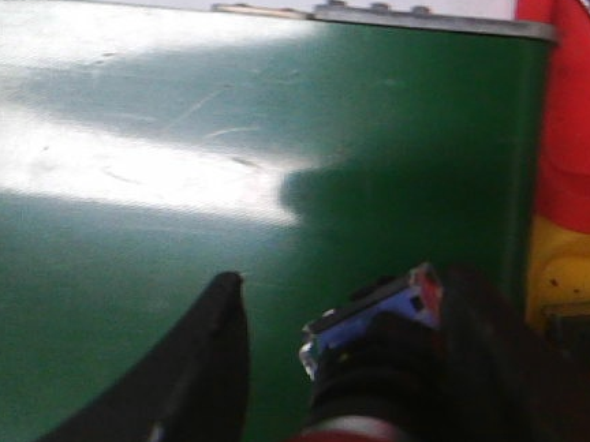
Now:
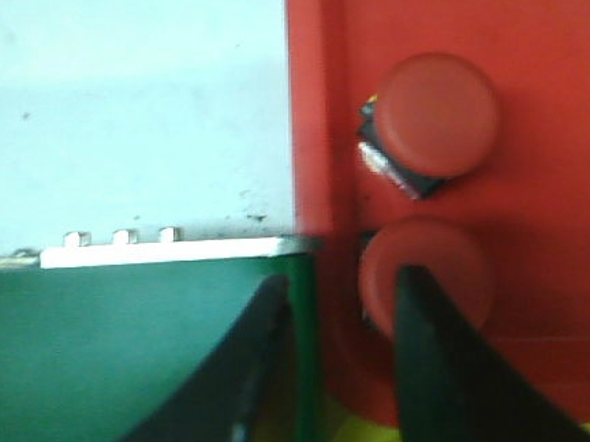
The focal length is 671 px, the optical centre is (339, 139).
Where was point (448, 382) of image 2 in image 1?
on the gripper
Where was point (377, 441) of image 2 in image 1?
[556, 242]
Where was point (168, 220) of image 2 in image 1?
hidden
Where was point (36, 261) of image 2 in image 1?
[302, 15]
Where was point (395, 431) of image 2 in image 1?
[576, 235]
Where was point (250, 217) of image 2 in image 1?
hidden
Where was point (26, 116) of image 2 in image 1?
out of view
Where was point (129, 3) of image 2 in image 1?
out of view
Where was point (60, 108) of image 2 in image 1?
out of view
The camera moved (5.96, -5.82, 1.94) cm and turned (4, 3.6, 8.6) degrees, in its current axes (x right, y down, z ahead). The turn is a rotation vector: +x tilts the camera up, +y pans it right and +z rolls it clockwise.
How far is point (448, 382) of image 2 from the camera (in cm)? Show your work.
Match in image 1: it moves with the camera, so can't triangulate
Estimated depth ≈ 7.8 cm
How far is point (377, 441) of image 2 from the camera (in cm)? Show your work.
Match in image 1: (556, 242)
Lens distortion: small
With the camera's turn undone = (556, 242) rotated by (-4, -3.6, -8.6) degrees = (529, 258)
Parallax in y = 258 − 441 = -183 px
Pixels from centre = 258 − 139 = 119 px
Depth = (focal length × move down − pixels from centre × move ahead) / parallax = (671 × (-5.82) − 119 × 1.94) / (-183) = (-3905.22 − 230.86) / (-183) = -4136.08 / (-183) = 22.6 cm
